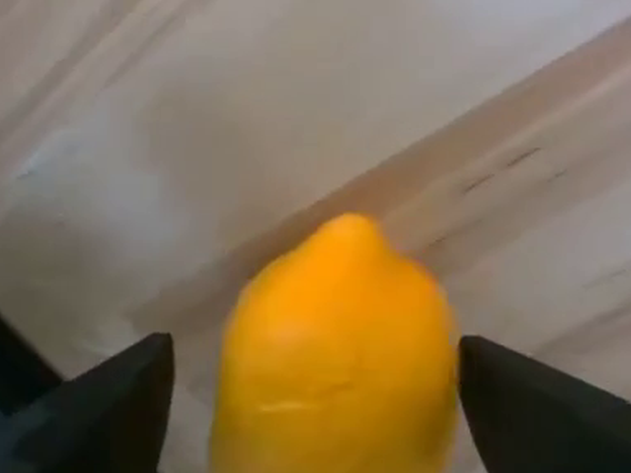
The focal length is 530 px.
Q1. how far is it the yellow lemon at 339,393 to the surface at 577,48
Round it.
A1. ~4 inches

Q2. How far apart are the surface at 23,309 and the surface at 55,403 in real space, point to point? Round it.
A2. ~4 inches

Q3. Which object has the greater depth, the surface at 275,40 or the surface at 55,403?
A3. the surface at 275,40

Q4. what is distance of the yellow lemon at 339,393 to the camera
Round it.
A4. ~4 inches

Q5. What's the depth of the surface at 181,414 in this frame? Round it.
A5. ~7 inches

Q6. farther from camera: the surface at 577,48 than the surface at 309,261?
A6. yes

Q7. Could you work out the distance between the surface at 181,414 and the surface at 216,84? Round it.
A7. ~5 inches

